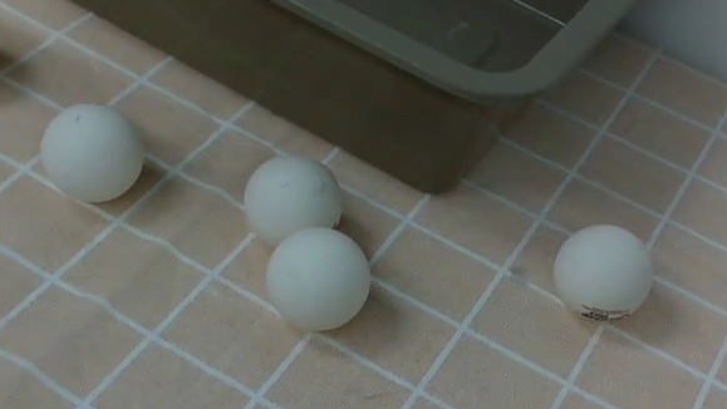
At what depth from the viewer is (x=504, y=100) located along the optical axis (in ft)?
1.409

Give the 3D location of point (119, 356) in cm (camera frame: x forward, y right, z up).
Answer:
(42.1, -9.0, -5.7)

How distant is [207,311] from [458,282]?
0.107 m

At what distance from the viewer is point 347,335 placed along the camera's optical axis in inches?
17.58

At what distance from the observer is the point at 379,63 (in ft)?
1.493

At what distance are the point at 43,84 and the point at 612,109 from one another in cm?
27.6

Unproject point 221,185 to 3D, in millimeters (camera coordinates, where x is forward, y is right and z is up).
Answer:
(494, -61, 8)

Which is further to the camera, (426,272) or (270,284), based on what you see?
(426,272)

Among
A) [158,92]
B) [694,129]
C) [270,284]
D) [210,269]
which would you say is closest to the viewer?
[270,284]

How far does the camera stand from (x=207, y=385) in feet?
1.375

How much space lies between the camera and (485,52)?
0.592 m

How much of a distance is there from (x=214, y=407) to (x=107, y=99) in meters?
0.174

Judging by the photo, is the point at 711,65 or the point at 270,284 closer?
the point at 270,284

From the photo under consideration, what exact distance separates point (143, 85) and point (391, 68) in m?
0.137

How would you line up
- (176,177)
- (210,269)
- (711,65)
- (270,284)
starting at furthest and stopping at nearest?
1. (711,65)
2. (176,177)
3. (210,269)
4. (270,284)

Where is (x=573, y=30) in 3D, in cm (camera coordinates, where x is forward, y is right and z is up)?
(46.1, 8.4, 7.0)

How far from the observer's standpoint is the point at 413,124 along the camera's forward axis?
474 millimetres

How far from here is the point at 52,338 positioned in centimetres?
42.3

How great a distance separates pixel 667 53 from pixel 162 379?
0.348 metres

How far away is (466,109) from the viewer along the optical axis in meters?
0.449

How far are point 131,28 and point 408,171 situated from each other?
15.5 cm

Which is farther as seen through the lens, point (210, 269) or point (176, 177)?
point (176, 177)

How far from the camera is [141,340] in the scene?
0.428 metres
